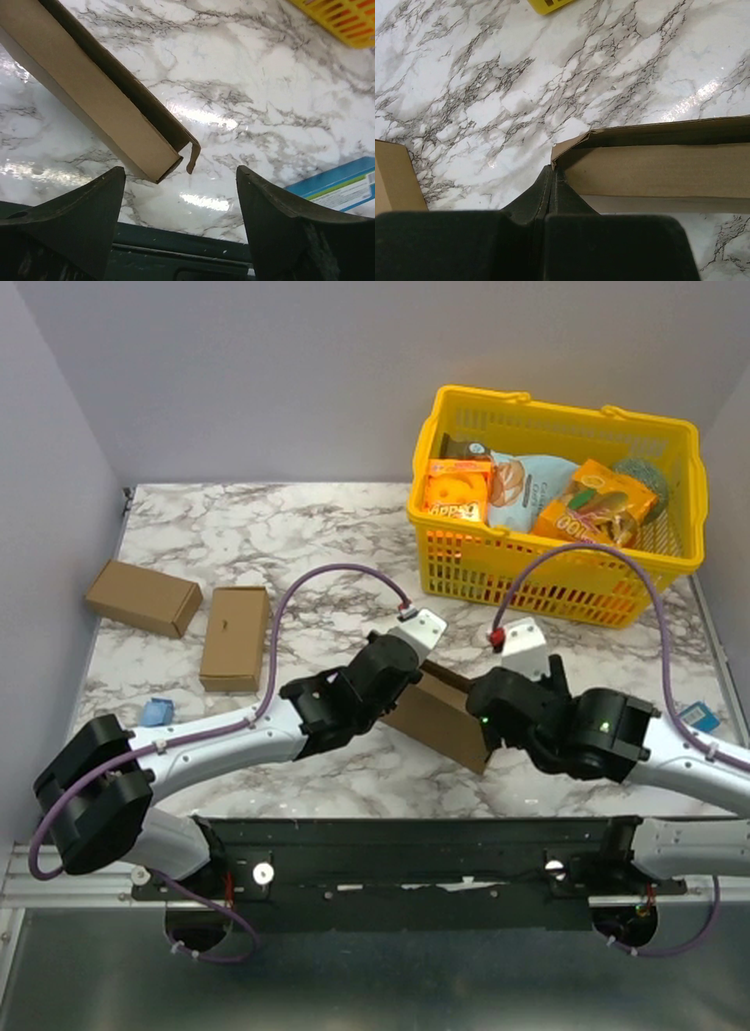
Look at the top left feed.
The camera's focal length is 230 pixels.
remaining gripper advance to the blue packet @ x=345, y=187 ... 7.9 centimeters
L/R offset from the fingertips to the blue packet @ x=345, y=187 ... 23.5 centimeters right
